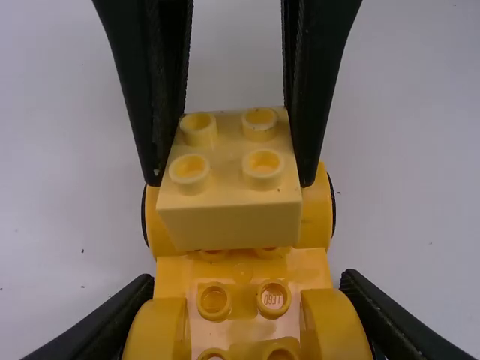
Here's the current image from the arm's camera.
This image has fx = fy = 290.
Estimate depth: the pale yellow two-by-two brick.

~6.9 cm.

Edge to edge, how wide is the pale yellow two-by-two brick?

~3.2 cm.

